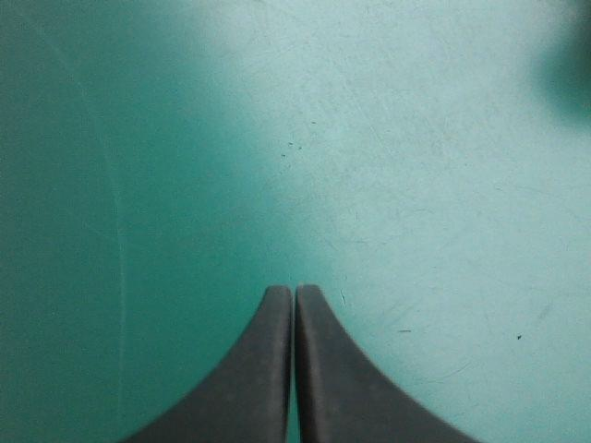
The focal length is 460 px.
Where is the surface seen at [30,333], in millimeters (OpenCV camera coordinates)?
(-219, 113, 388)

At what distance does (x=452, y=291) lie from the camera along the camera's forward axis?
344 mm

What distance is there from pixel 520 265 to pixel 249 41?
1.037 ft

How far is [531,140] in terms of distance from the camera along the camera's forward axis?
372 millimetres

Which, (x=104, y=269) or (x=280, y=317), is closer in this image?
(x=280, y=317)

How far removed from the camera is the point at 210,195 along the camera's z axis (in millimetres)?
405

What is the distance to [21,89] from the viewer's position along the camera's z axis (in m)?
0.485

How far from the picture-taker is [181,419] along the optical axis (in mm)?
63

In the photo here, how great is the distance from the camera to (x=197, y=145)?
0.425 m

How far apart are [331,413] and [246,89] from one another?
0.400 metres

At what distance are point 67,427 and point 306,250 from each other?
0.228 metres

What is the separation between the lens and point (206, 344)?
359mm

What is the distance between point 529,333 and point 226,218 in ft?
0.810

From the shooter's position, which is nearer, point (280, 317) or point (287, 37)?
point (280, 317)

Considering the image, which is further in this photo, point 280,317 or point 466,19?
point 466,19

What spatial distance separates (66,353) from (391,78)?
364 millimetres

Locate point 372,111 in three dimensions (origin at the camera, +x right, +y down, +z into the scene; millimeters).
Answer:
(73, -79, 409)

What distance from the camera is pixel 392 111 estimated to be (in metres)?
0.406

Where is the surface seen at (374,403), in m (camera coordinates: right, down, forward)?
(0.012, 0.030, 0.067)

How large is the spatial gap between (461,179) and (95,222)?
0.320m

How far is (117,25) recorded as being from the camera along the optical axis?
49.4 centimetres
